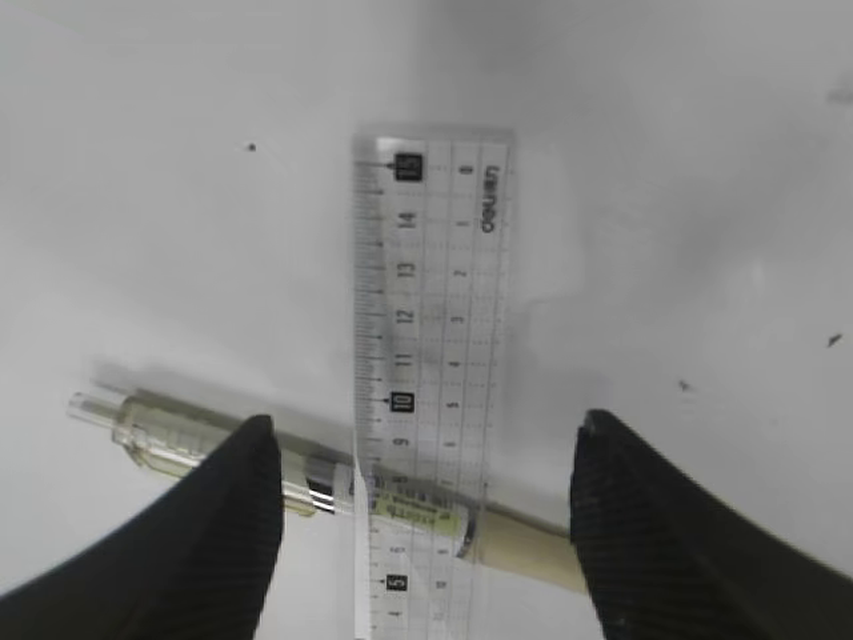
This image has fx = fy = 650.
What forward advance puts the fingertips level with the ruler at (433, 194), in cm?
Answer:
2.0 cm.
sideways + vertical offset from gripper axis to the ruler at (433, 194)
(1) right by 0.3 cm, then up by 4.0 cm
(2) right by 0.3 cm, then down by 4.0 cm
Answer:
1
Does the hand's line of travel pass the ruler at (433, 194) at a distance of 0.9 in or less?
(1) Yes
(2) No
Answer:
2
